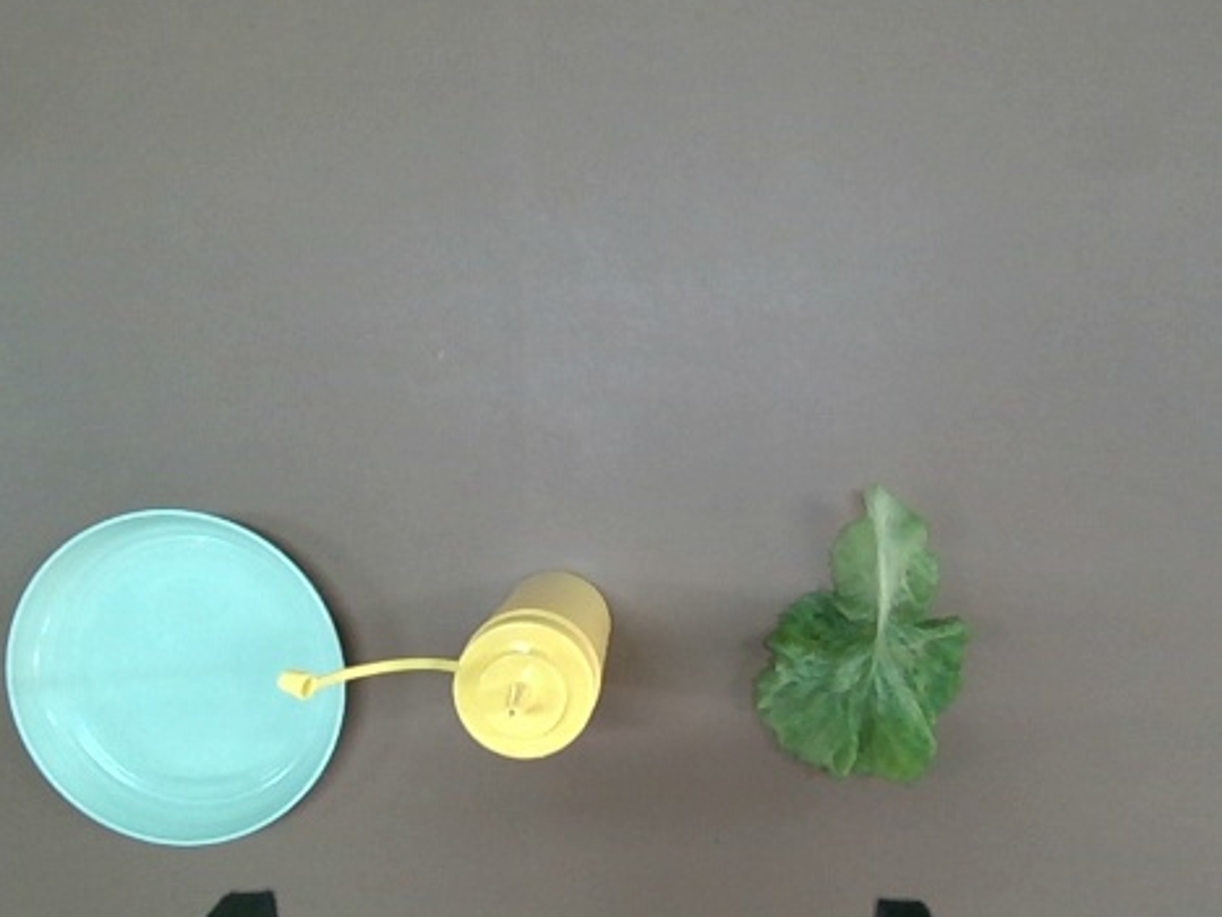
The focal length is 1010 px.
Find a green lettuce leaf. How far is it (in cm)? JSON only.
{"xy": [865, 657], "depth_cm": 58.4}
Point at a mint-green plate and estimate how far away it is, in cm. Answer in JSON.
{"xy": [173, 677], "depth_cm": 60.0}
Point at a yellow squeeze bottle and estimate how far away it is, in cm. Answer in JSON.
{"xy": [531, 670], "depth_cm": 42.7}
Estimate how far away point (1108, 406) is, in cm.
58.2
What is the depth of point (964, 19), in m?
0.559
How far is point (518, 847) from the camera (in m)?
0.617
